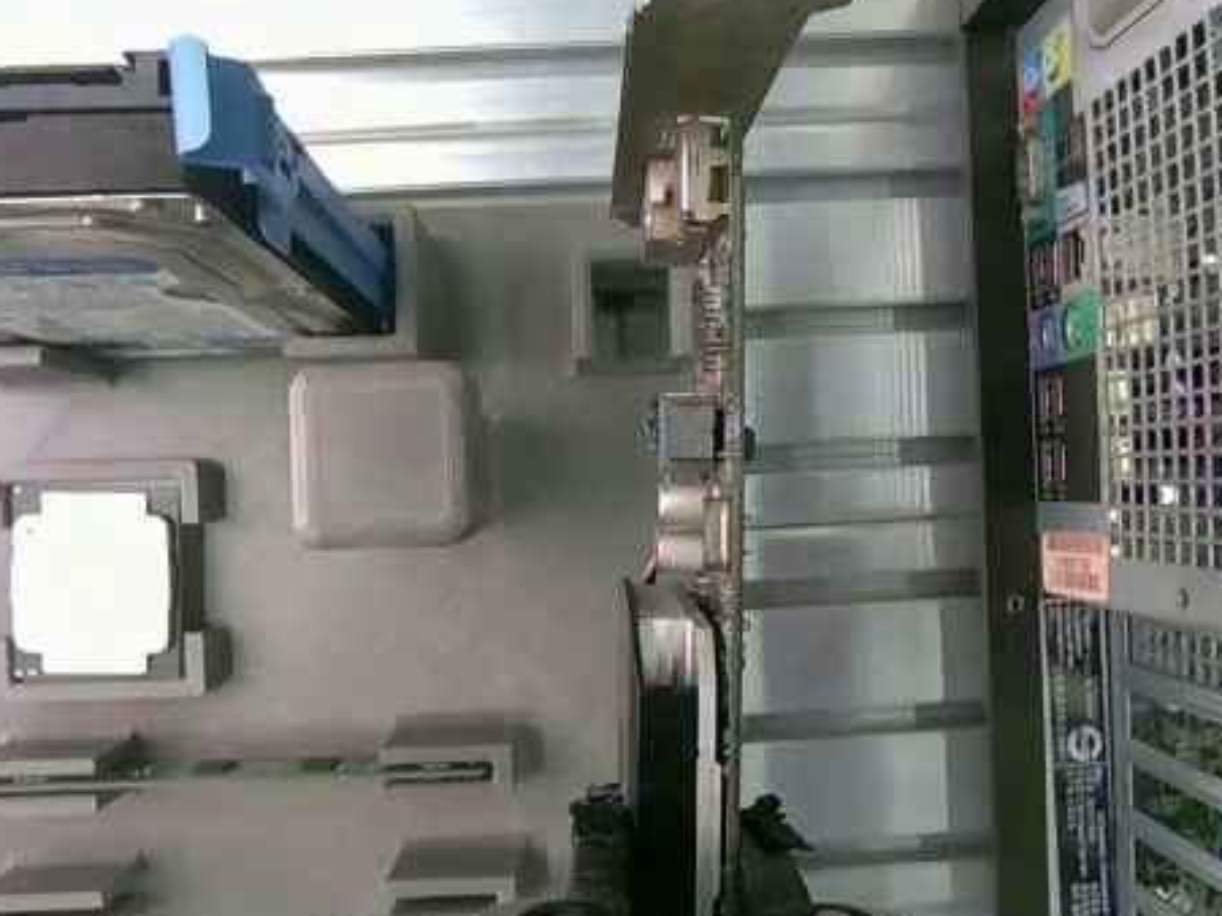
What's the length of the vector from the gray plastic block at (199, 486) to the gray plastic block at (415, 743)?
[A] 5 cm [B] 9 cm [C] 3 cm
[B]
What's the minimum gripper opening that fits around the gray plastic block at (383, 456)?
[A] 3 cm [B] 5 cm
[A]
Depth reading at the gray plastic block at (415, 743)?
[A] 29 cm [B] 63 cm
[A]
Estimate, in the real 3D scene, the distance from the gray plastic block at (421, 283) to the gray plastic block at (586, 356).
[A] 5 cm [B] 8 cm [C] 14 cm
[A]
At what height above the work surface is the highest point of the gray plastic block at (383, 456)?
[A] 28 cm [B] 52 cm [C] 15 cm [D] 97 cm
[C]
